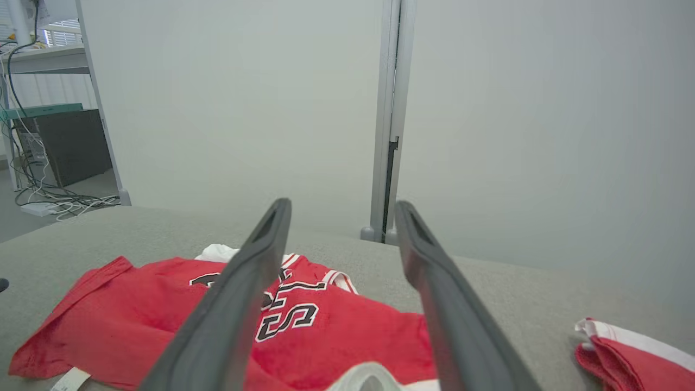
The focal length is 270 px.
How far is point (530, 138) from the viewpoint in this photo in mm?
604

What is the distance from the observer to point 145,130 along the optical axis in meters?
0.844

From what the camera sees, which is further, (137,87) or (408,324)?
(137,87)

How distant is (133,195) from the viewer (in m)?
0.950

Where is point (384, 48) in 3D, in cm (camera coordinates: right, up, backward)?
(8.9, 33.6, -61.6)

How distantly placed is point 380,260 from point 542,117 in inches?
19.98

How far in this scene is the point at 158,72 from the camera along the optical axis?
2.519 ft

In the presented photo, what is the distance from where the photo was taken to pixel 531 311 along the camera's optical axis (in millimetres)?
313

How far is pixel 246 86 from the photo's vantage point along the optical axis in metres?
0.724

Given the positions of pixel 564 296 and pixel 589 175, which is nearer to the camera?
pixel 564 296

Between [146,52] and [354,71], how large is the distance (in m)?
0.618

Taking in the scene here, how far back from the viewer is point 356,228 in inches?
30.66

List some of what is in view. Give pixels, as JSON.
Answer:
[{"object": "cabled shelf", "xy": [38, 59]}]

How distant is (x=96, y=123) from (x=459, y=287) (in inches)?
80.05

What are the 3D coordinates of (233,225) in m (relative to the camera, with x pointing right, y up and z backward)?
(-0.218, -0.062, -0.518)

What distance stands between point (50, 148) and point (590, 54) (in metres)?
2.106

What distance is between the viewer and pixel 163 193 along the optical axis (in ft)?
3.003

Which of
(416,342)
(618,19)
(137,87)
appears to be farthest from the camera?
(137,87)
